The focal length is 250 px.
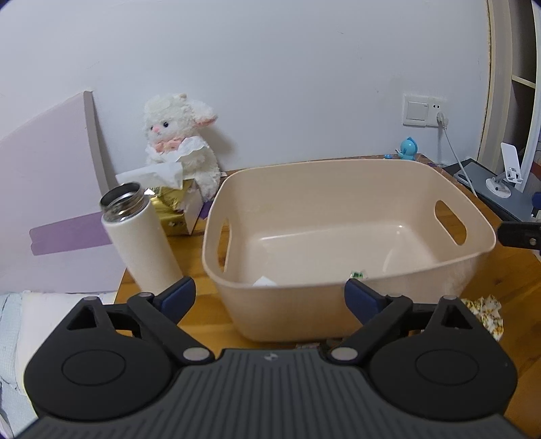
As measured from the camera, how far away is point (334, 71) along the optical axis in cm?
51.1

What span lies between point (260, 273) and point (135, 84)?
50.4 centimetres

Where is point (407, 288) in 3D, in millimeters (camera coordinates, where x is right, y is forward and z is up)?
(117, 187, -59)

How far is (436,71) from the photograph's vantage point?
0.512 m

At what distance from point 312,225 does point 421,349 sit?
0.343 m

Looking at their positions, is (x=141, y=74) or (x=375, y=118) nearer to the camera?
(x=141, y=74)

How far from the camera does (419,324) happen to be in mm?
83

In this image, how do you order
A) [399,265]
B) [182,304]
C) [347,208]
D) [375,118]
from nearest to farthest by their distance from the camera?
[182,304]
[399,265]
[347,208]
[375,118]

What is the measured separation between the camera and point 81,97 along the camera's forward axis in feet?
1.349

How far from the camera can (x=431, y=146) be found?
2.140ft

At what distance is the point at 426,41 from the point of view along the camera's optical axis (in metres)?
0.457

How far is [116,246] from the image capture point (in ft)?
0.829

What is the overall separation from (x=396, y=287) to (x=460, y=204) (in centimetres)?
17.0

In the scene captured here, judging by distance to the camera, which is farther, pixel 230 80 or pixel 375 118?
pixel 375 118

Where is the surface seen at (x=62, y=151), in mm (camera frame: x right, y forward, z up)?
(-514, 445, 170)

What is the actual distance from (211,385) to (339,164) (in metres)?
0.335

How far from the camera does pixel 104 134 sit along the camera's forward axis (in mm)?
514

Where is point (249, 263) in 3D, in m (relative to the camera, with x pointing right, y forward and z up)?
(-0.030, 0.358, -0.063)

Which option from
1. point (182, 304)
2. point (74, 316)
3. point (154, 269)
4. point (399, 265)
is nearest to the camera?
point (74, 316)

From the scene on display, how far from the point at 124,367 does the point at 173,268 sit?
11.15 inches

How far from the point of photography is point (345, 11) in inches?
16.48

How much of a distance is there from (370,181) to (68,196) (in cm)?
67.7

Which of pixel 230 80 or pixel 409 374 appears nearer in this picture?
pixel 409 374
